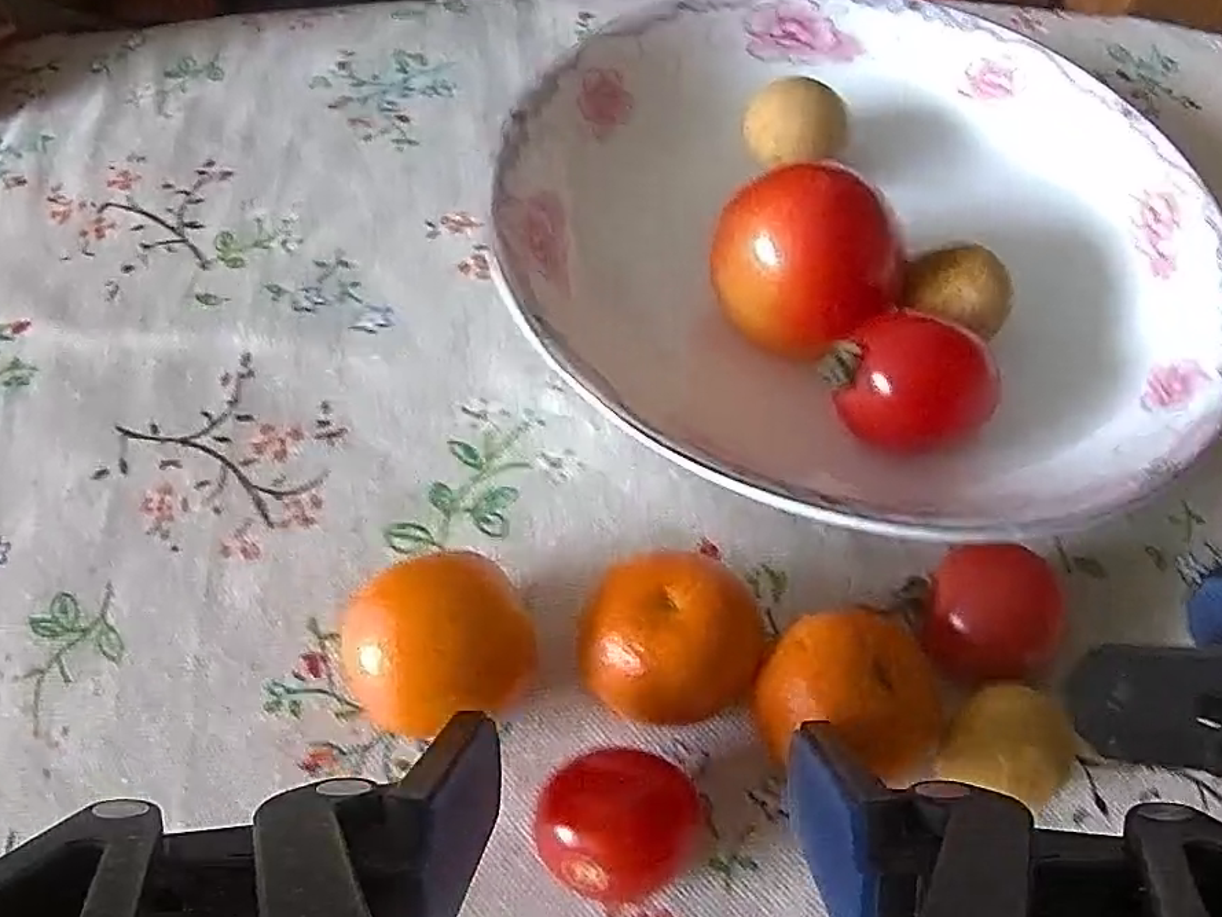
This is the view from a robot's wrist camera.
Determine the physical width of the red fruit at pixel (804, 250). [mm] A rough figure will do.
Around 41mm.

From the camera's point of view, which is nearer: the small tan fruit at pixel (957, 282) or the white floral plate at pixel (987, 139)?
The small tan fruit.

